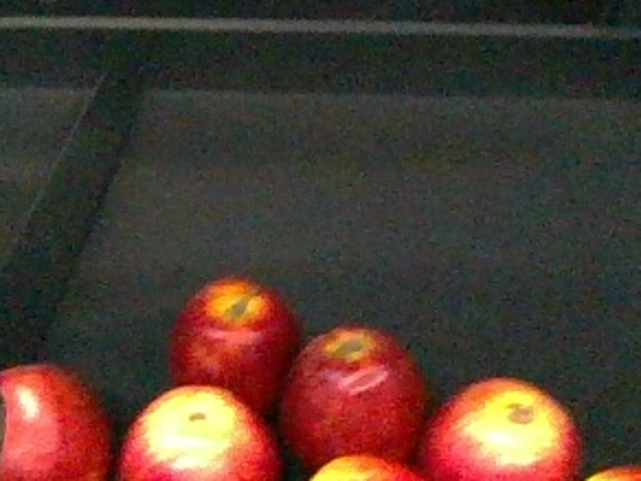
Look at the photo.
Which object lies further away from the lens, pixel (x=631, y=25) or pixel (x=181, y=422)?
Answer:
pixel (x=631, y=25)
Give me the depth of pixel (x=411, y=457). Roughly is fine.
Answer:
51 cm
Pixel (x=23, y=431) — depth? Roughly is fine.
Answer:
46 cm
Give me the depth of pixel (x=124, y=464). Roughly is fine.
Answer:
46 cm
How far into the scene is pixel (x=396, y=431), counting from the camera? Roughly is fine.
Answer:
49 cm
